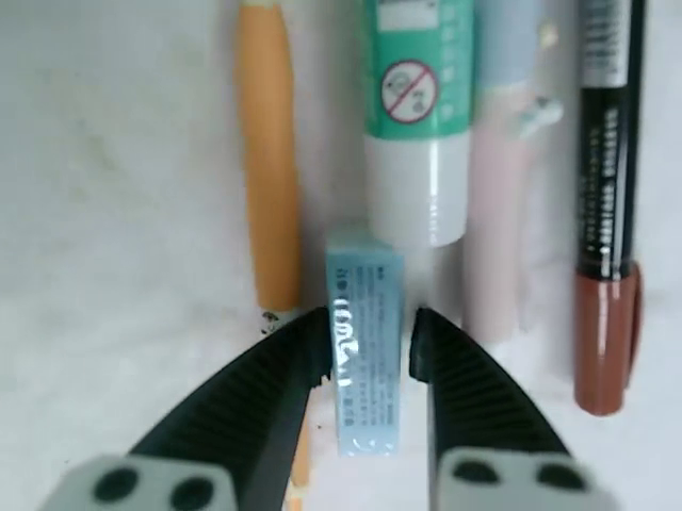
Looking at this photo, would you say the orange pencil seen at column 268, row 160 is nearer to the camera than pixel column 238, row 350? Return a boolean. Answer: True
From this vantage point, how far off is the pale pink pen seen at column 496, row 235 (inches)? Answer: 5.2 in
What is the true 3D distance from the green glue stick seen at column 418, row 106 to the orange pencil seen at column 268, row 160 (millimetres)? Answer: 41 mm
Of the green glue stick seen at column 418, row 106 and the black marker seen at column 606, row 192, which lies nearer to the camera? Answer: The green glue stick
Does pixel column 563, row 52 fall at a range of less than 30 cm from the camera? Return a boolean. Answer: True
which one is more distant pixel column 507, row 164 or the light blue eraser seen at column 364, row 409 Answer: The light blue eraser seen at column 364, row 409
